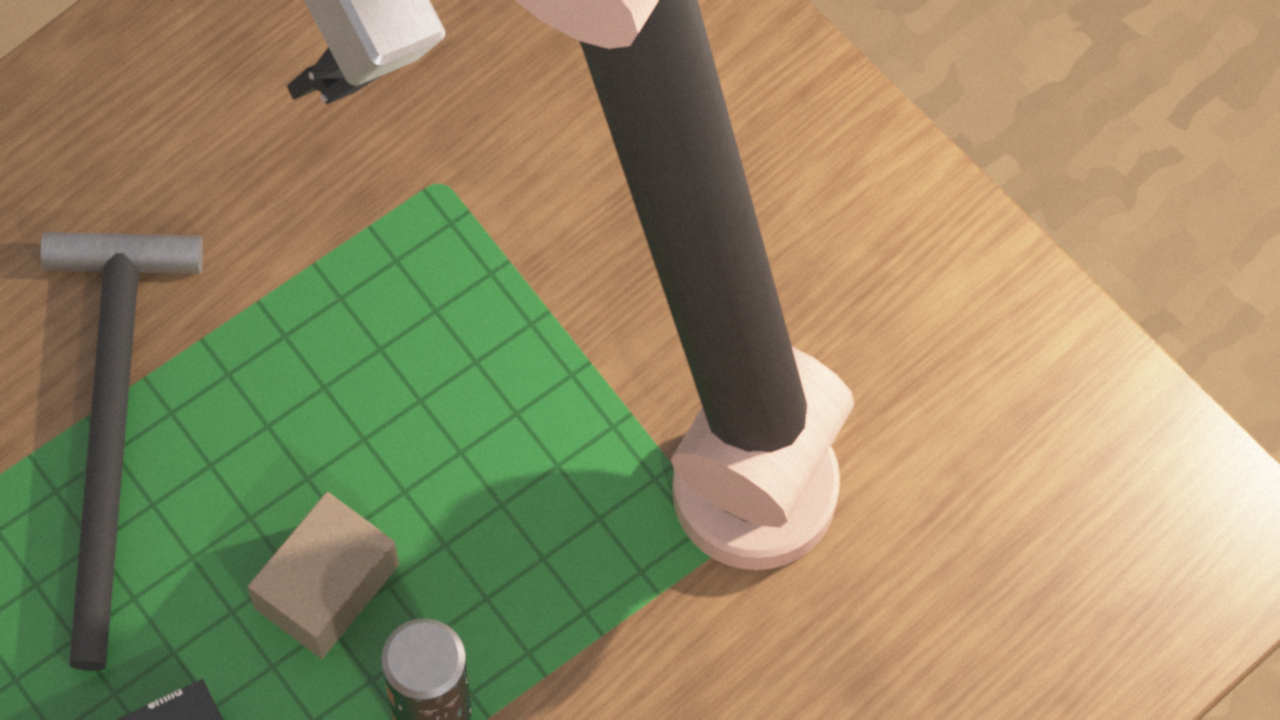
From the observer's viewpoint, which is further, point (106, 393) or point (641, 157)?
point (106, 393)

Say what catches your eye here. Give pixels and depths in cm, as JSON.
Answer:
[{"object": "box", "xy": [324, 575], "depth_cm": 224.6}]

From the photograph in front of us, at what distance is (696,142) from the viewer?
1.823 metres

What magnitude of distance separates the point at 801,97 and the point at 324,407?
0.413 metres

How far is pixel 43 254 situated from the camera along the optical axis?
235.8cm

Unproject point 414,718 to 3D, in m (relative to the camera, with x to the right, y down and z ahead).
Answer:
(-0.146, 0.232, 2.185)

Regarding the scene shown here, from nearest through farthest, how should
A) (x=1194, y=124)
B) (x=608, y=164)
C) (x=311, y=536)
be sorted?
1. (x=311, y=536)
2. (x=608, y=164)
3. (x=1194, y=124)

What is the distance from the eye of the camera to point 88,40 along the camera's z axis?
8.023ft

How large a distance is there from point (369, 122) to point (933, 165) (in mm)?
406

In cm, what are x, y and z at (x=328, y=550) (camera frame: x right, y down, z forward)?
(-20.8, 12.7, 225.2)

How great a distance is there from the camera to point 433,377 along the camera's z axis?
2354mm

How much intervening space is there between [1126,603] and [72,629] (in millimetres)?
714

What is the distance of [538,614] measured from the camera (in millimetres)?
2294

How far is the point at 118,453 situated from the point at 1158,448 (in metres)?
0.718

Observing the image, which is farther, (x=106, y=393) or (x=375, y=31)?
(x=106, y=393)

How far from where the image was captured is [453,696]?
2.160 metres

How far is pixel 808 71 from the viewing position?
2444mm

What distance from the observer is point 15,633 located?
7.493ft
